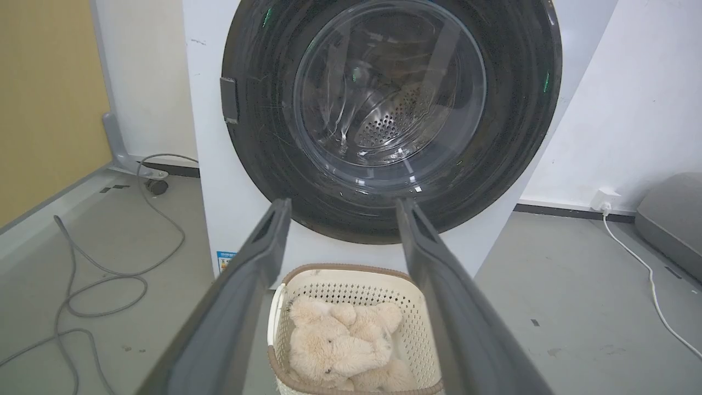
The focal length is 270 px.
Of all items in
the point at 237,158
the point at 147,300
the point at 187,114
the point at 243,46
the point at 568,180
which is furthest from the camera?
the point at 568,180

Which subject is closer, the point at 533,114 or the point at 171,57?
the point at 533,114

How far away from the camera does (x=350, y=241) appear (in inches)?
20.76

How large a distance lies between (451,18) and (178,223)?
0.900 metres

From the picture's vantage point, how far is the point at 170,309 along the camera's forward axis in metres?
0.600

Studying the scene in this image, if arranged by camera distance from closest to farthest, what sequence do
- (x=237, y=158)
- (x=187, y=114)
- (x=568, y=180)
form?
1. (x=237, y=158)
2. (x=187, y=114)
3. (x=568, y=180)

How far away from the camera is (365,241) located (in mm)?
529

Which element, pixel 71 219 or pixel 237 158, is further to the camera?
pixel 71 219

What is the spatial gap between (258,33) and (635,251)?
1578 mm

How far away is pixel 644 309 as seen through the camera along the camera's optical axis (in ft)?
2.631

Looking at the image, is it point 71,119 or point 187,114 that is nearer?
point 71,119

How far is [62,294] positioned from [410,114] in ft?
2.833

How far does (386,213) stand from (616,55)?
108.0cm

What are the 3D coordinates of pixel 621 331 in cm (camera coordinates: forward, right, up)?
(72.0, 77.7, -39.7)

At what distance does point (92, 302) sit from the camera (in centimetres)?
58.2

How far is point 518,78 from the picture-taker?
390 millimetres

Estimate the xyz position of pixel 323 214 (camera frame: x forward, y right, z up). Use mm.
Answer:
(498, -48, -42)

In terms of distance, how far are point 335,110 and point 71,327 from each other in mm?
705

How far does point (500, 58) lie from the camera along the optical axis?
38.6cm

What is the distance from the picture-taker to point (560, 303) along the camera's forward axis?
78.9cm

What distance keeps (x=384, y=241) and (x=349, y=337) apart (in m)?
0.181

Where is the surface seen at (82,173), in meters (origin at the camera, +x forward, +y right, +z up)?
(0.815, -0.847, 0.061)

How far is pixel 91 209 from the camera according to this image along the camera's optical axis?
2.746ft
